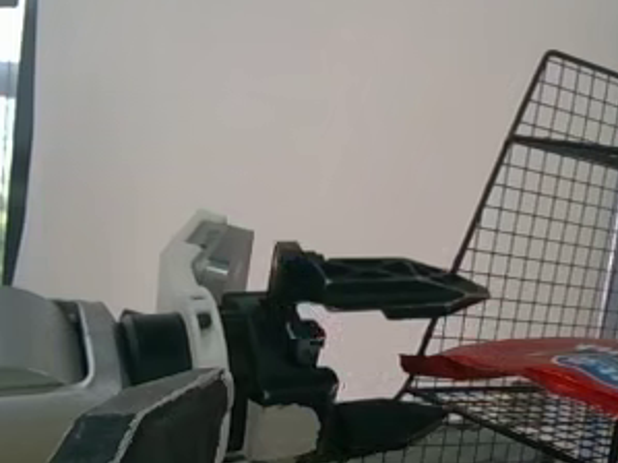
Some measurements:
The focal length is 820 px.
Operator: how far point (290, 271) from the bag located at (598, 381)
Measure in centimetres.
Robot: 13.2 cm.
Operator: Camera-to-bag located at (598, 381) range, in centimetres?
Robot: 31.5 cm.
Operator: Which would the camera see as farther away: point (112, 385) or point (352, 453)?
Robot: Point (352, 453).
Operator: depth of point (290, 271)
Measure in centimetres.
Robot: 29.4 cm.
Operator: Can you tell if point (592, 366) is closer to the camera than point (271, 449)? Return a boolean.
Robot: False
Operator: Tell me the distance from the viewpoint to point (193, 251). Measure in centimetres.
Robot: 32.3 cm.
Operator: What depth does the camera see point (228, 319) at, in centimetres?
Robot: 29.4 cm.
